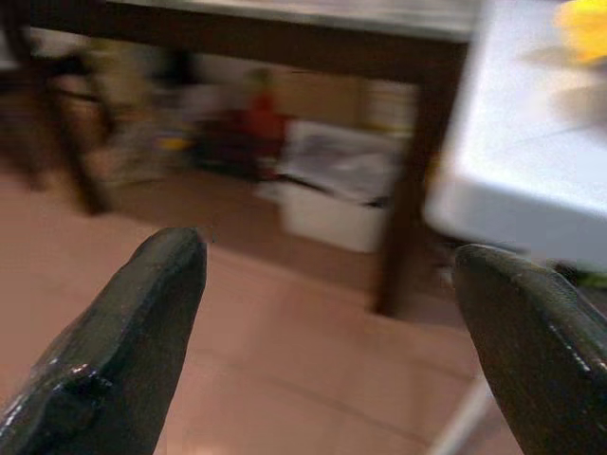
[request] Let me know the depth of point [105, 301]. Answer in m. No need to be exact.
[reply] 0.07m
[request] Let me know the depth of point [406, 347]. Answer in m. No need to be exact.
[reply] 0.93m
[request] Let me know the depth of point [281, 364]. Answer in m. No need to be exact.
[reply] 0.90m
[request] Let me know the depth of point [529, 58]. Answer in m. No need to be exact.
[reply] 0.40m
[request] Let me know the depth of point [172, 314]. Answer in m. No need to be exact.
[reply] 0.08m
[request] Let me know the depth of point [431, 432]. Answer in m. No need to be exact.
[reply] 0.81m
